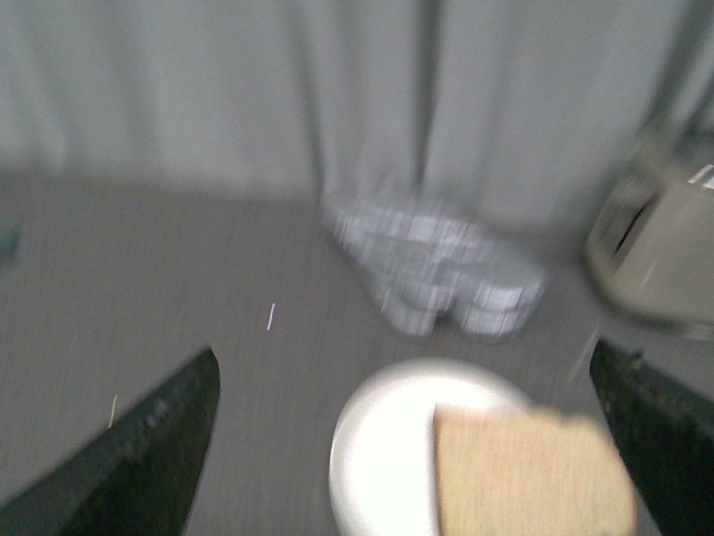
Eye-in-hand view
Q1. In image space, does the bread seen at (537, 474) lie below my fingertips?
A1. Yep.

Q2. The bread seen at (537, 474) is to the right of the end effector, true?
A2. Yep.

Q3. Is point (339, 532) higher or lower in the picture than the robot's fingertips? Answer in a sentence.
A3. In the picture, point (339, 532) appears lower than the robot's fingertips.

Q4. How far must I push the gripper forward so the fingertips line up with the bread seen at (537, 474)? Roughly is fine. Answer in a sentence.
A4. Looking down the gripper's axis, the fingertips are behind the bread seen at (537, 474) by 137 mm.

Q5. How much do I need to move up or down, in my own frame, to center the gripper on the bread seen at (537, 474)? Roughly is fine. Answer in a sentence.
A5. Looking through the wrist camera, the vertical separation between the gripper's forward line and the bread seen at (537, 474) is 234 mm down.

